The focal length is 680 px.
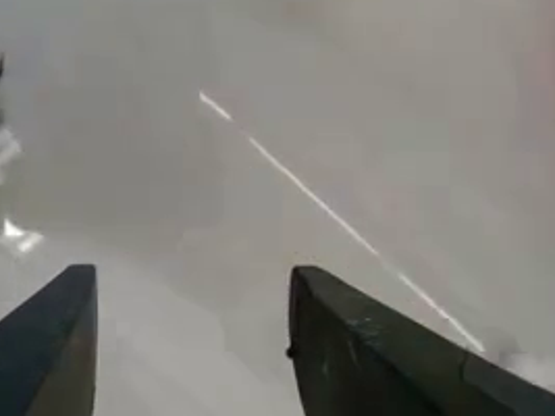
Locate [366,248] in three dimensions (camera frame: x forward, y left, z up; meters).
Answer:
(0.270, -0.033, -0.015)

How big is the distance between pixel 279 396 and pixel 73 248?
9.8 centimetres

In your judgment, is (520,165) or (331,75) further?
(520,165)

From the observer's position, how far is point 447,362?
0.08 metres

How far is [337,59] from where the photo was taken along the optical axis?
0.26 metres

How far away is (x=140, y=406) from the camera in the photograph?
9.88 inches

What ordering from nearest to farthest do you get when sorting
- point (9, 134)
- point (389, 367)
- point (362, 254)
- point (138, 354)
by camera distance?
point (389, 367) → point (9, 134) → point (138, 354) → point (362, 254)

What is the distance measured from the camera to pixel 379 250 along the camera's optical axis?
272mm

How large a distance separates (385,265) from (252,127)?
0.247ft

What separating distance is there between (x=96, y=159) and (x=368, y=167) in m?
0.10

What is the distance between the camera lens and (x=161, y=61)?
23.7cm

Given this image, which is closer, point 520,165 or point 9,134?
point 9,134

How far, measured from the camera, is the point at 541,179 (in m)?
0.29

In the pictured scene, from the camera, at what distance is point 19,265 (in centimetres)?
23.1

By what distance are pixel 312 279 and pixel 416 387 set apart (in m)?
0.03

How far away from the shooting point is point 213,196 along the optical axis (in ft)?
0.82

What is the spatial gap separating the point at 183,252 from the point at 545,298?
0.15 metres

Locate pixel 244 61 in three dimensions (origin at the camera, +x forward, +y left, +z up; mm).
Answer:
(246, 13, 53)

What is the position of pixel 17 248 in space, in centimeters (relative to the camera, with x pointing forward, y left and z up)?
(23.0, 9.3, -1.5)

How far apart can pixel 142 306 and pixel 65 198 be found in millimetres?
49

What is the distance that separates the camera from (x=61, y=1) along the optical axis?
22.4cm

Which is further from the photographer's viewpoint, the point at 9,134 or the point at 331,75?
the point at 331,75

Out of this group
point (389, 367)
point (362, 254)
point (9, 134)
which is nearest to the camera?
point (389, 367)
